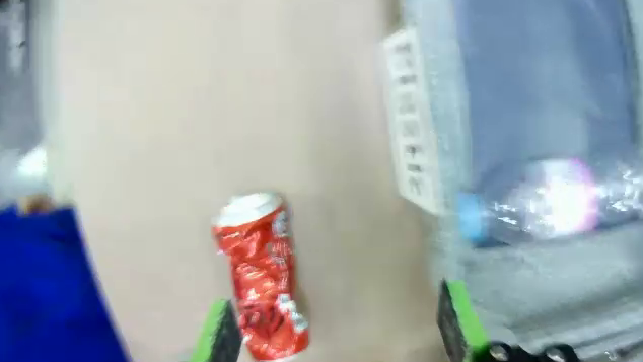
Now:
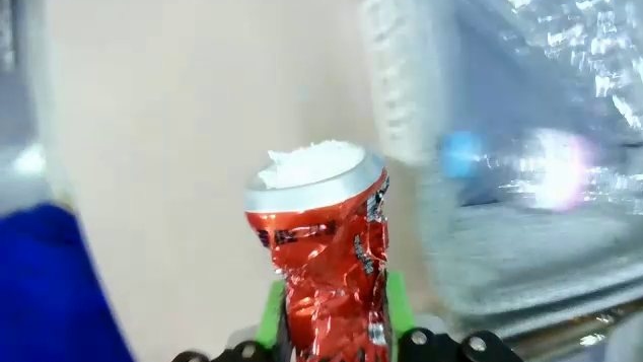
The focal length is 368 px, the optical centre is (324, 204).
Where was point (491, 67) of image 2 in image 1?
[510, 110]
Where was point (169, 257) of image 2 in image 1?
[183, 285]
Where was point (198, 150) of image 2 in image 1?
[215, 183]
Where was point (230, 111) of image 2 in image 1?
[249, 145]
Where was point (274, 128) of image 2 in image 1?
[292, 165]
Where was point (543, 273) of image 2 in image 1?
[552, 315]
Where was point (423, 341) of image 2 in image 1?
on the gripper
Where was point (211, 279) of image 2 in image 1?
hidden
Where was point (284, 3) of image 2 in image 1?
[305, 38]
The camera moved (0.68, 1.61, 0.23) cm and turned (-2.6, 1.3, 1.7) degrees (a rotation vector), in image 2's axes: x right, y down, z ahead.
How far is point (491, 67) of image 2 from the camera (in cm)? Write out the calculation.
Same point in image 1: (510, 110)
Lens distortion: too large to triangulate
Depth by eye ≈ 23.5 cm
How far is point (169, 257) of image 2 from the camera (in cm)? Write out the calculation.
Same point in image 1: (183, 285)
Lens distortion: too large to triangulate
Depth by eye ≈ 31.9 cm
